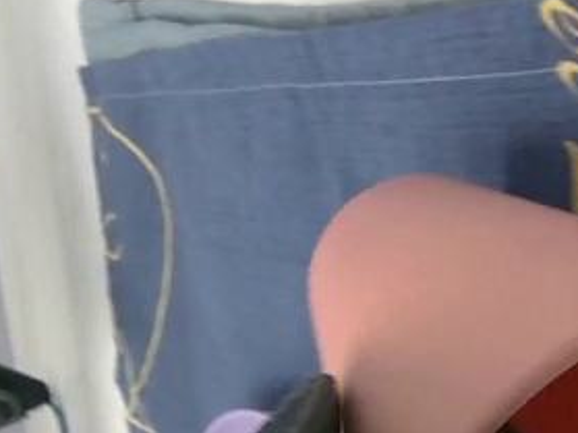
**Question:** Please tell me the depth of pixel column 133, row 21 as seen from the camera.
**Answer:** 44.0 cm

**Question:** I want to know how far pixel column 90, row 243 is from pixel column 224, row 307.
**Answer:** 21.1 cm

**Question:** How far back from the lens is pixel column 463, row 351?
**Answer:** 11.3 cm

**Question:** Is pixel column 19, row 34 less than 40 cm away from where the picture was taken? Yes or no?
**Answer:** No

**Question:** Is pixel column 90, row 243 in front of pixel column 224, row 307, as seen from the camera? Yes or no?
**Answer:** No

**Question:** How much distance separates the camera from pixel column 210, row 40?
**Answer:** 35.8 cm

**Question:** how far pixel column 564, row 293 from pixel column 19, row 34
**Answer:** 60.2 cm

